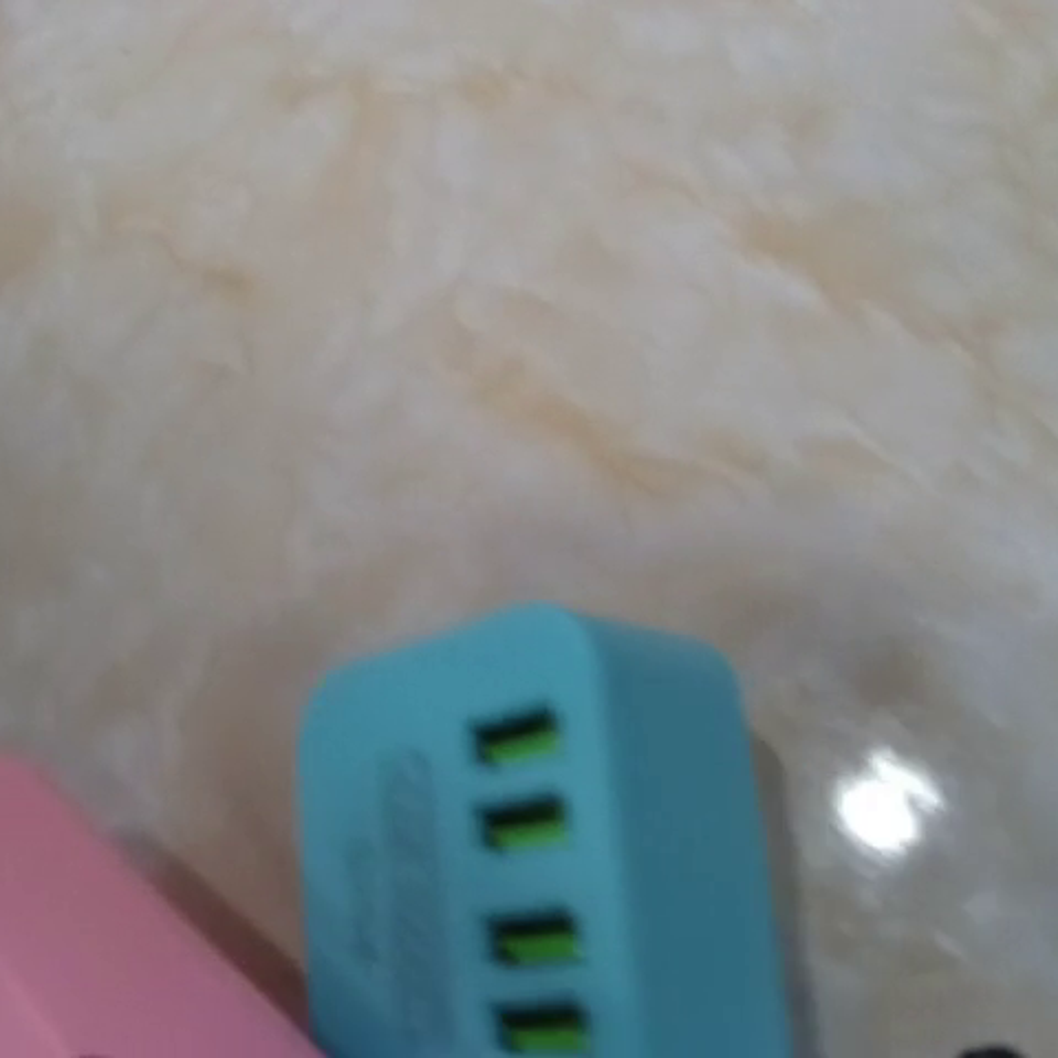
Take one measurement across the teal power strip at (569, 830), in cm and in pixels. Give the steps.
Physical span: about 5.6 cm
Edges: (300, 830), (763, 830)
Span in the image = 763 - 300 = 463 px
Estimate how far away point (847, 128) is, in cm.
20.4
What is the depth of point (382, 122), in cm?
25.1
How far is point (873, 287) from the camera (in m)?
0.188
